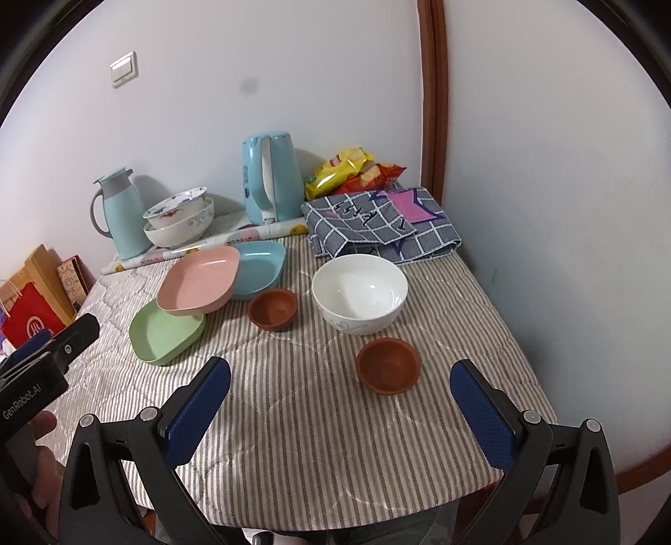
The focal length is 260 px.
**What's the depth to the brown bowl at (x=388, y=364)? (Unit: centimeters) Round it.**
29 centimeters

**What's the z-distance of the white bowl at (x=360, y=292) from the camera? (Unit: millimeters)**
369 millimeters

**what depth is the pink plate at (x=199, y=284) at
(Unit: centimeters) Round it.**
38 centimeters

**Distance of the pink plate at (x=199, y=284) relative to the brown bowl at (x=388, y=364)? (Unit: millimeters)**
318 millimeters

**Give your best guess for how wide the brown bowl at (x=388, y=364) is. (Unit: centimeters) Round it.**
7 centimeters

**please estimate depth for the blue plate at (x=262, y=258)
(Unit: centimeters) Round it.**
47 centimeters

